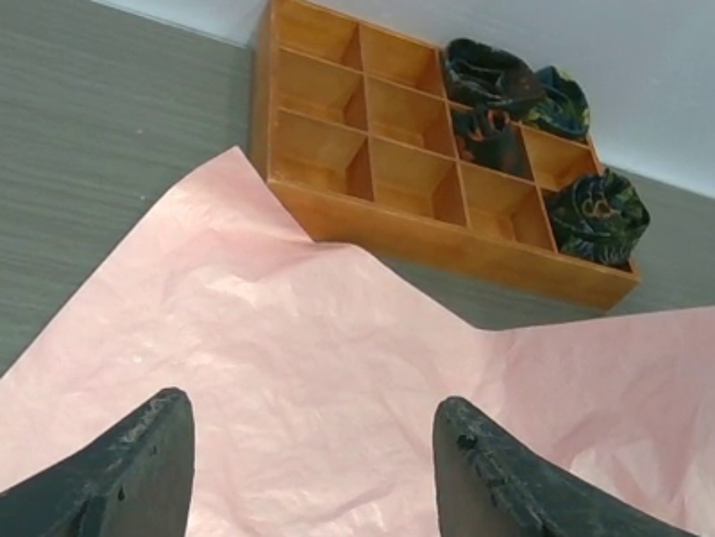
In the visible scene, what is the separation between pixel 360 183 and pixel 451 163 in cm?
8.2

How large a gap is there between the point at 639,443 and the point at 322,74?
0.41 meters

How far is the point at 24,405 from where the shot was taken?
426mm

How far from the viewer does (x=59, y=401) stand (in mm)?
438

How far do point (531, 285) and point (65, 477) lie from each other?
0.61m

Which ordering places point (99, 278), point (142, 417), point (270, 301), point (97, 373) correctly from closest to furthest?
1. point (142, 417)
2. point (97, 373)
3. point (99, 278)
4. point (270, 301)

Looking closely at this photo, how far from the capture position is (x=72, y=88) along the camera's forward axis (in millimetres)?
611

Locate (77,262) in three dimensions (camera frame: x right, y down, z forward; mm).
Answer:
(-187, -4, 508)

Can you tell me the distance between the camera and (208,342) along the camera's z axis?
0.51 metres

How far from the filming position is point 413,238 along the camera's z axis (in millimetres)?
623

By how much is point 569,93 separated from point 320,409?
1.526 ft

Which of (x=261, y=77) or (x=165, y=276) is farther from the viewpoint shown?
(x=261, y=77)

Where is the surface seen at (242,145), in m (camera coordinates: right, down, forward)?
(-0.097, -0.101, 0.650)

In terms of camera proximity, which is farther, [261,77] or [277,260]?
[261,77]

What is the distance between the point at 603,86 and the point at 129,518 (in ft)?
2.73

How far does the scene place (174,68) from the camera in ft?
2.23

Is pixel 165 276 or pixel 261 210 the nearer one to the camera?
pixel 165 276

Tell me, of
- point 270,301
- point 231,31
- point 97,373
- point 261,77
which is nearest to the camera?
point 97,373

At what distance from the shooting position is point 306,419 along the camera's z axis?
504 millimetres

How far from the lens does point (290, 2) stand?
732mm

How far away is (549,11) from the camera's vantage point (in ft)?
2.54

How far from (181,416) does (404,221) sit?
481 millimetres

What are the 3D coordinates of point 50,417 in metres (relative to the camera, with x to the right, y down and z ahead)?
(-0.176, 0.085, 0.429)
